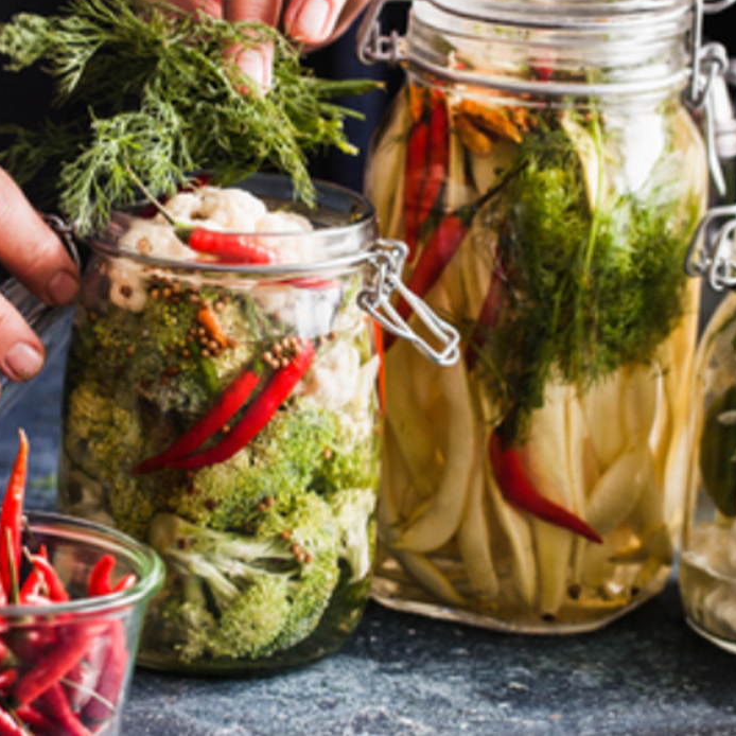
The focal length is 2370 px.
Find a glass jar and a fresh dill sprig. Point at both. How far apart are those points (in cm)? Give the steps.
Glass jar: at (543, 281), depth ≈ 77.0 cm
Fresh dill sprig: at (162, 103), depth ≈ 75.0 cm
Difference across the image ≈ 13.5 cm
Depth difference = 77.0 − 75.0 = 2.0 cm
Distance = √(difference across the image² + depth difference²) = √(13.5² + 2.0²) = 13.6 cm
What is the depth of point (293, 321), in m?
0.723
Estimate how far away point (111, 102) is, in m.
0.766
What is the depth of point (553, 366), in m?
0.778
